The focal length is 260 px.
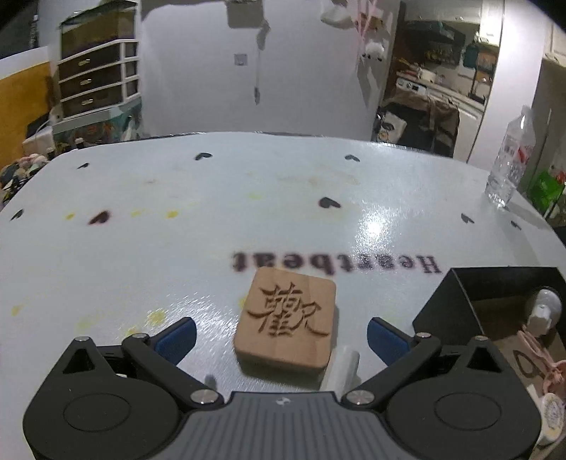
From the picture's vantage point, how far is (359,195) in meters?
0.336

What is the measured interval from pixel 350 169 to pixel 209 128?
0.919 meters

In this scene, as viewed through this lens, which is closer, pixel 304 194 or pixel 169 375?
pixel 169 375

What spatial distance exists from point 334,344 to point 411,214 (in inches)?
8.88

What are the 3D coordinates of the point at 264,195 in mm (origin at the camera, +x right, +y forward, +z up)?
(-21, 315, 76)

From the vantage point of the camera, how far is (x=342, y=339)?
0.614 ft

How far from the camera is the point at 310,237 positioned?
0.266 m

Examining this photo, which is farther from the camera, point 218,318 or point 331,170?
point 331,170

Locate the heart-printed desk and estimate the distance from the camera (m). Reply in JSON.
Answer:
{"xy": [212, 219], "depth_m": 0.274}

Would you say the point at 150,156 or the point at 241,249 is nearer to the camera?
the point at 241,249

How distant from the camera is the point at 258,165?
372 mm

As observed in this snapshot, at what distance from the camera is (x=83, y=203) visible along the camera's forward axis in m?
0.287

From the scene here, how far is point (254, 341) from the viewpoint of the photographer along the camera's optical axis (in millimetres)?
161

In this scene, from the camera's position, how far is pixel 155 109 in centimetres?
96.8

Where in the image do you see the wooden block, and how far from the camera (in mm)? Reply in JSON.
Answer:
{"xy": [288, 327], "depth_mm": 170}

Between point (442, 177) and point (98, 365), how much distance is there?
0.553 metres

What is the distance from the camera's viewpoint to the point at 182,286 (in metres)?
0.210

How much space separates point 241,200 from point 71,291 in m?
0.213

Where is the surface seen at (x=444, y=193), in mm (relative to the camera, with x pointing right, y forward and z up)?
(274, 377, 109)
